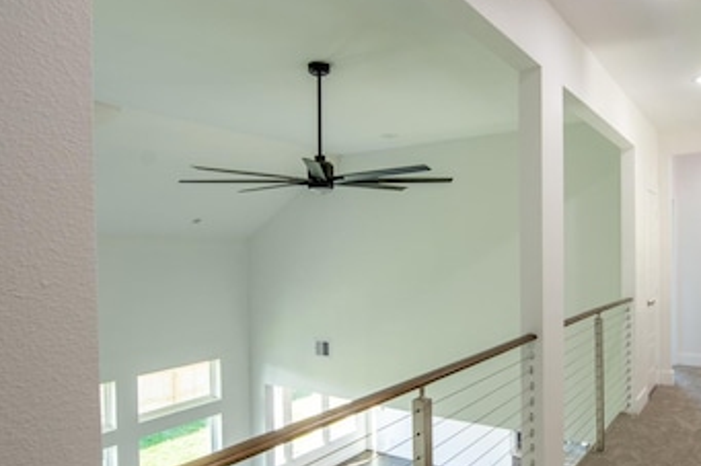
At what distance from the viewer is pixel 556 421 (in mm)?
2197

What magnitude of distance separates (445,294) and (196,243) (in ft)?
11.3

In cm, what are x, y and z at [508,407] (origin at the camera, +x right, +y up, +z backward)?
(173, -188, -507)

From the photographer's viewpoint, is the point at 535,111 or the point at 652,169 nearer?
the point at 535,111

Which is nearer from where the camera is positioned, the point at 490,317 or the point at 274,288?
the point at 490,317

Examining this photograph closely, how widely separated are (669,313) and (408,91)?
335 centimetres

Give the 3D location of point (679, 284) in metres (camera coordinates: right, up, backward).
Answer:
(3.97, -0.62, -5.43)

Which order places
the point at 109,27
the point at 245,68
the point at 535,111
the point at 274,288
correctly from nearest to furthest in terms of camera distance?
the point at 535,111 → the point at 109,27 → the point at 245,68 → the point at 274,288

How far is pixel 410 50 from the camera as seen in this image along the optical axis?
2922 mm

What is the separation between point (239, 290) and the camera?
7.38 m

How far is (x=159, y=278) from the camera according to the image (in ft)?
21.4

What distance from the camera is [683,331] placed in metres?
5.33

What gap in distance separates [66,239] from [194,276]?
20.9 ft

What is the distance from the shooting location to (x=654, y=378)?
172 inches

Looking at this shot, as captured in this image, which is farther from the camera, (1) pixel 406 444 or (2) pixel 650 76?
(1) pixel 406 444

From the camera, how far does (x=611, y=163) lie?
430 cm

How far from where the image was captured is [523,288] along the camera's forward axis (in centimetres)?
220

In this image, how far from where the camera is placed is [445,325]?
5.39 meters

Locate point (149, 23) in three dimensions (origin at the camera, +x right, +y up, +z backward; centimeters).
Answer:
(-95, 103, -274)

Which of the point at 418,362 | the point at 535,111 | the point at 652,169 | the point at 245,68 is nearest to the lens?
the point at 535,111

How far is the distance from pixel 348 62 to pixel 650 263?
3.24 m

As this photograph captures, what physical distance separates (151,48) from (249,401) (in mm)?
5522

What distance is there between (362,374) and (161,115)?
3.60 m
